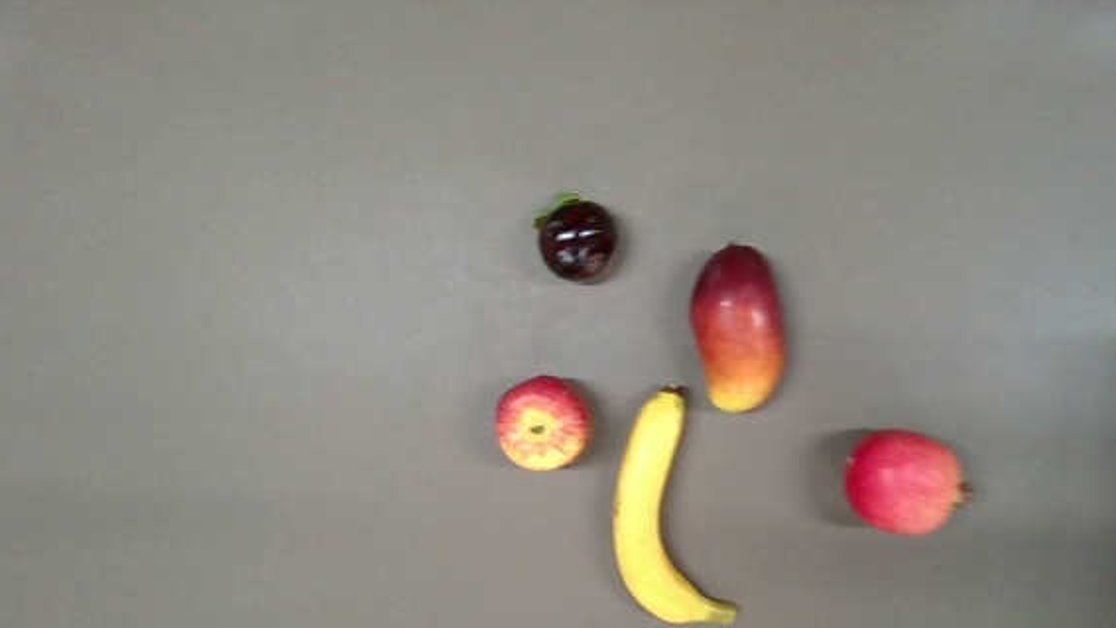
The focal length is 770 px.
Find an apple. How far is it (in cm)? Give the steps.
Position in the image: (544, 412)
Edges: (496, 423), (591, 423)
Span in the image = 591 − 496 = 95 px
True span ≈ 7.0 cm
Depth = focal length × true span / span in the image = 770 × 7.0 / 95 = 56.7 cm
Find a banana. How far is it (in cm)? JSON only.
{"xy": [658, 585], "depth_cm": 59.2}
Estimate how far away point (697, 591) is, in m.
0.612
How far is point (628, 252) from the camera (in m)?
0.608
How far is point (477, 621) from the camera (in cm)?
64.6
